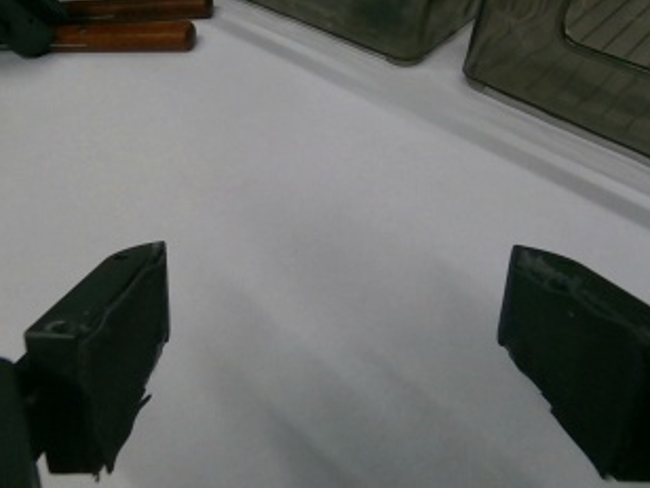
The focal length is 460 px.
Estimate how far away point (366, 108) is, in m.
0.200
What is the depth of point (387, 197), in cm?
16.7
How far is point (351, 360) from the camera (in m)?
0.130
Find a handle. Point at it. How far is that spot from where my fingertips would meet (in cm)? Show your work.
Where the fingertips would meet: at (325, 261), depth ≈ 11.2 cm
Handle: at (176, 7), depth ≈ 25.8 cm
Forward = object depth − fingertip depth = 25.8 − 11.2 = 14.6 cm
Right of the fingertips ≈ -7.2 cm
Down from the fingertips ≈ -13.5 cm
Total distance = √(forward² + right² + down²) = √(14.6² + (-7.2)² + (-13.5)²) = 21.1 cm
